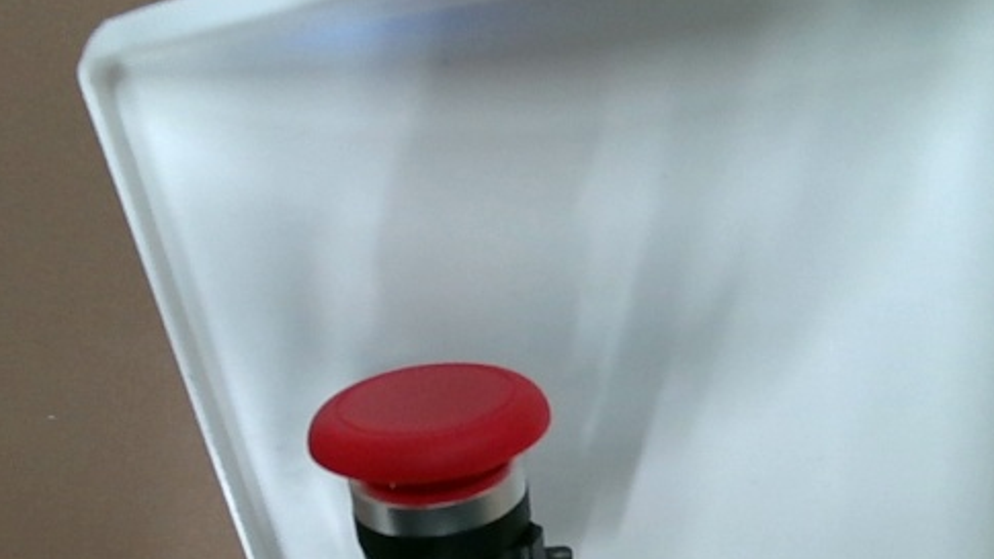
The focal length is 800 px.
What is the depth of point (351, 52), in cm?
20.4
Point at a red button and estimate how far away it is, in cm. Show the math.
Location: (441, 428)
Endpoints: (310, 432), (544, 432)
Size in pixels = 544 − 310 = 234 px
Real size ≈ 3.7 cm
Depth = focal length × real size ÷ size in pixels = 800 × 3.7 ÷ 234 = 12.6 cm
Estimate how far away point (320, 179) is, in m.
0.214
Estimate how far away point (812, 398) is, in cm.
24.6
